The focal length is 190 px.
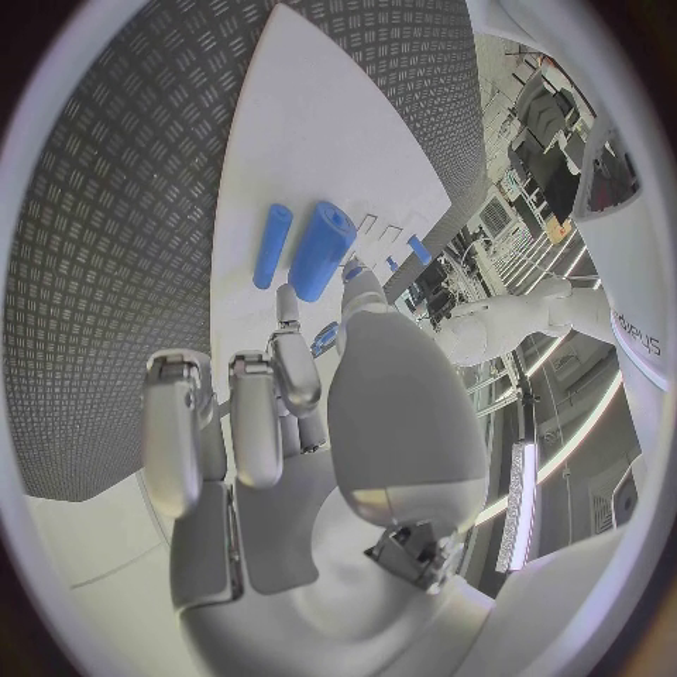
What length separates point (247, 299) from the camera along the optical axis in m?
0.153
